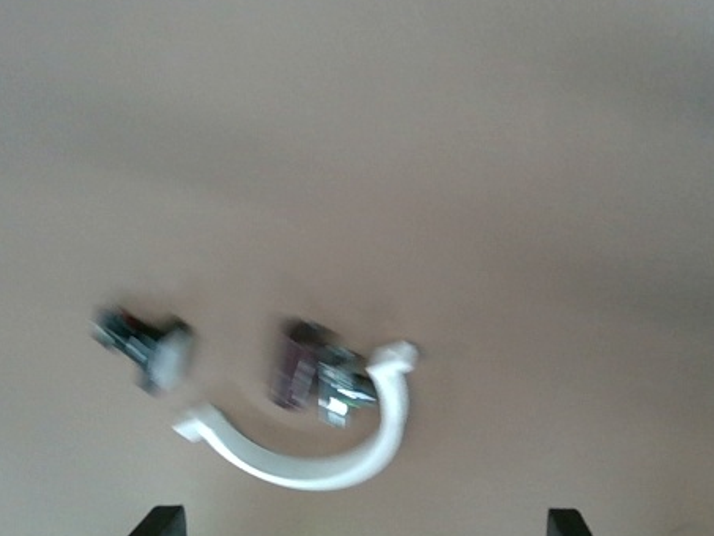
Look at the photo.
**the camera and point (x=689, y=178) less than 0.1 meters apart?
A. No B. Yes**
A

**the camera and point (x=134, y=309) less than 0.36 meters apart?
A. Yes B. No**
B

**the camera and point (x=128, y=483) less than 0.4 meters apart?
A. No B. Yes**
A

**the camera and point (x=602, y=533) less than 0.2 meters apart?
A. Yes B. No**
B

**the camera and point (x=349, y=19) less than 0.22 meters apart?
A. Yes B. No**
B

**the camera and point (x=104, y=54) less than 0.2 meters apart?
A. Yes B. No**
B

